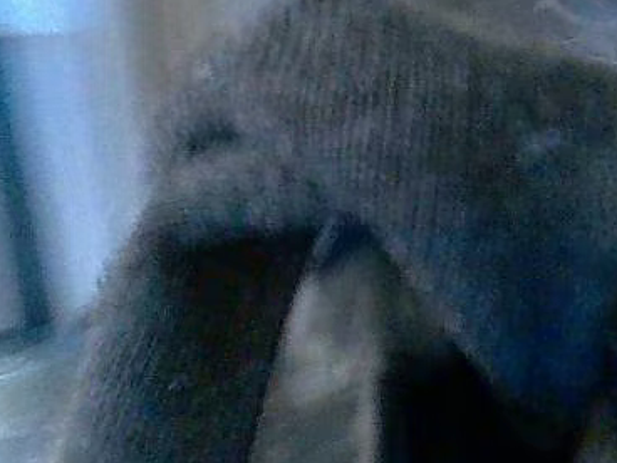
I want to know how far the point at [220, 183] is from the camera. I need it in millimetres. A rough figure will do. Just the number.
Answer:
62
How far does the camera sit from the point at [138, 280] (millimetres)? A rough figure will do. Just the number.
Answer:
66
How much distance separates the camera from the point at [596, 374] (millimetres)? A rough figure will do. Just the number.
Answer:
60
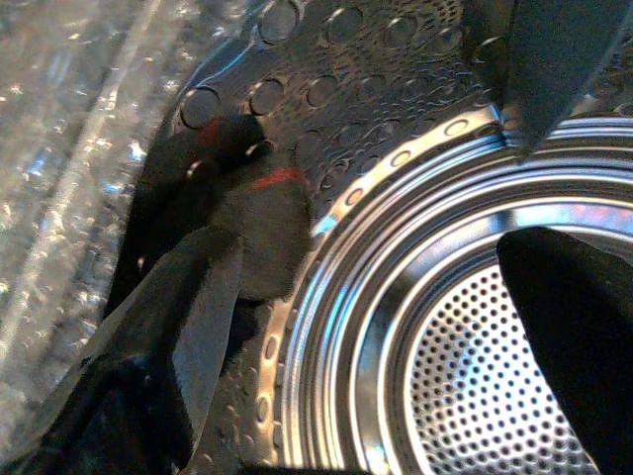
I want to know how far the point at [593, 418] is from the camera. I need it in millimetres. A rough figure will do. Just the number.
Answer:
71
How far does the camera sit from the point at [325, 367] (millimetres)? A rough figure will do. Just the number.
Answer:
473
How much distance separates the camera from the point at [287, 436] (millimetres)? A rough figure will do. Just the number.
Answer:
448
